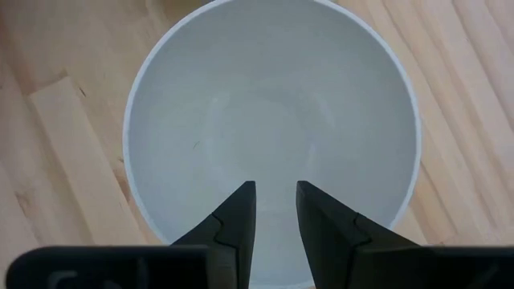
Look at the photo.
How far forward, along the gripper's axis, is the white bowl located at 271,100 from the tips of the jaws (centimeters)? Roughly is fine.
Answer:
13 cm
